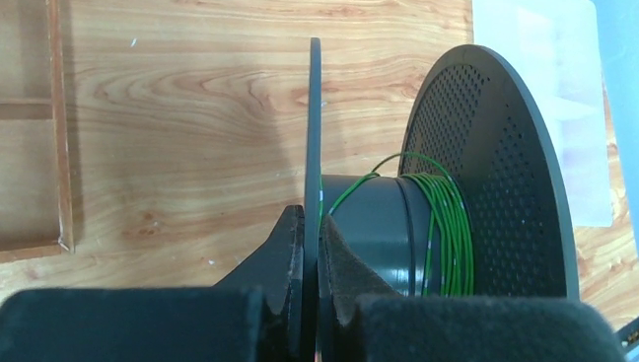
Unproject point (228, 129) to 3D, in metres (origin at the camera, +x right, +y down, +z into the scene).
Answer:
(-0.074, -0.042, 0.342)

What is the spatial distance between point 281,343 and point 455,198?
0.424ft

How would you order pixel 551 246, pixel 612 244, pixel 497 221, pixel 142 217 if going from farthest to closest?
pixel 612 244 > pixel 142 217 > pixel 497 221 > pixel 551 246

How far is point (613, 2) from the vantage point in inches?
27.60

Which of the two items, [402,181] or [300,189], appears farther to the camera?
[300,189]

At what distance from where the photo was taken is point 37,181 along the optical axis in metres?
0.270

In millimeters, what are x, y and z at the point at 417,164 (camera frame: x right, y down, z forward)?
(48, -8, 211)

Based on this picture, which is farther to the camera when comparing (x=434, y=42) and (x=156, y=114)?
(x=434, y=42)

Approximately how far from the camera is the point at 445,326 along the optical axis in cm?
3.3

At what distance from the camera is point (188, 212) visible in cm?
32.1

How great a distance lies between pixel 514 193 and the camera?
129 millimetres

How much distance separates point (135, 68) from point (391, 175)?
0.249 metres

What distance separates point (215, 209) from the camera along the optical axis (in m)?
0.332

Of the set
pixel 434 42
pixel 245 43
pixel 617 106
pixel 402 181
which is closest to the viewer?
pixel 402 181

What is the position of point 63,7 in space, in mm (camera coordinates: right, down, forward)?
(-178, -121, 287)

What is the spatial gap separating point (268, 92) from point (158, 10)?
107mm

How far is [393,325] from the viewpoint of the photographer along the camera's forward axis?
0.108ft

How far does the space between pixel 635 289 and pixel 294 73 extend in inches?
24.68

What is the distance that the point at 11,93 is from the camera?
266mm

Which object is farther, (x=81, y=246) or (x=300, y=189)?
(x=300, y=189)

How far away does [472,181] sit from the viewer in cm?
15.5

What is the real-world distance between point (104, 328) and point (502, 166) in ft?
0.426

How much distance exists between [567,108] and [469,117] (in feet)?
1.484
